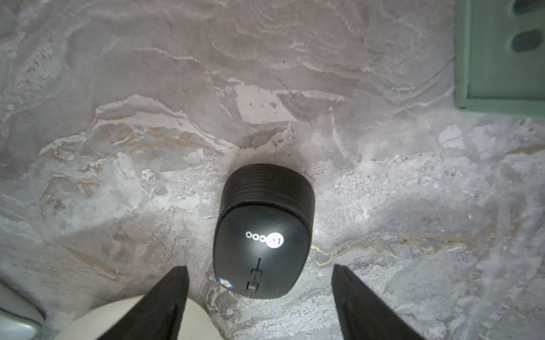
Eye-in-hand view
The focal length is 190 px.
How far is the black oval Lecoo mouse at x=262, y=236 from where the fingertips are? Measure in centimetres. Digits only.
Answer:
1.8
